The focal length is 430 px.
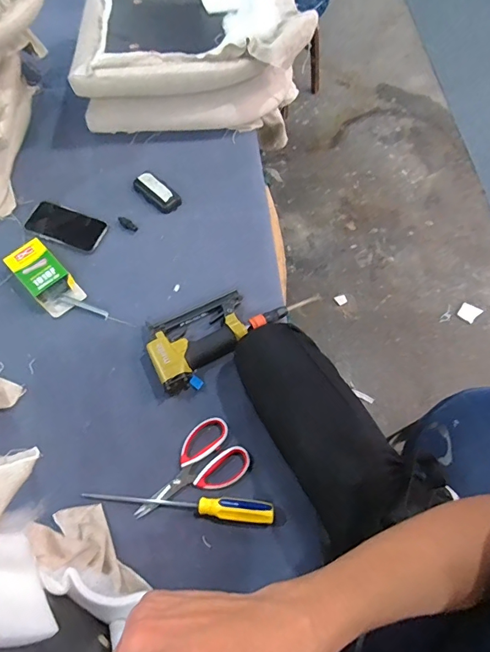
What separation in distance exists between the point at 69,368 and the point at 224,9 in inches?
35.35

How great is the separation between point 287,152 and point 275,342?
1.606 metres

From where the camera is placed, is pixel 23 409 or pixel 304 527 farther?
pixel 23 409

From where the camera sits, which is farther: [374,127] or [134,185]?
[374,127]

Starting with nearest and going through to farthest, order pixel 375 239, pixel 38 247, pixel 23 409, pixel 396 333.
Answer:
pixel 23 409 → pixel 38 247 → pixel 396 333 → pixel 375 239

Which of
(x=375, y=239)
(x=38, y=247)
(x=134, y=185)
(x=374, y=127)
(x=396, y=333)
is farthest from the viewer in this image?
(x=374, y=127)

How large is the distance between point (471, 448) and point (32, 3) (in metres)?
1.210

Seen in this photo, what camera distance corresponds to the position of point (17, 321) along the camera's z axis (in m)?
0.793

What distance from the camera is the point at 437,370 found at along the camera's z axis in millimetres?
1530

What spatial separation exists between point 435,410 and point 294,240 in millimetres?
1041

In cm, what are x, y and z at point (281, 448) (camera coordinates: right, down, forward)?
(5.4, 18.4, 63.6)

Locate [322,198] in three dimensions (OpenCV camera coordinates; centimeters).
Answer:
(34.4, -56.6, 188.2)

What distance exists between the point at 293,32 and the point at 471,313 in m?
1.165

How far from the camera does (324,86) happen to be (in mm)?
2140

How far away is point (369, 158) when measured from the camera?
76.63 inches

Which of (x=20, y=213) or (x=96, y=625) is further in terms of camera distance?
(x=20, y=213)

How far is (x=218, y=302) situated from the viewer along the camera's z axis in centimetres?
79.5

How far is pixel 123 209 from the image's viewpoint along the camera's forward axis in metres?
0.881

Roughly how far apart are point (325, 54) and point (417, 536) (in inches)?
93.35

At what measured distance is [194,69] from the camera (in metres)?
0.853

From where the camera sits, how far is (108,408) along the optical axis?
2.375 ft

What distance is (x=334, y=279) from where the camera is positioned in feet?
5.485

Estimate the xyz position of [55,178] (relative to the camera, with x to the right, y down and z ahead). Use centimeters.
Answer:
(-40.6, -31.7, 91.3)
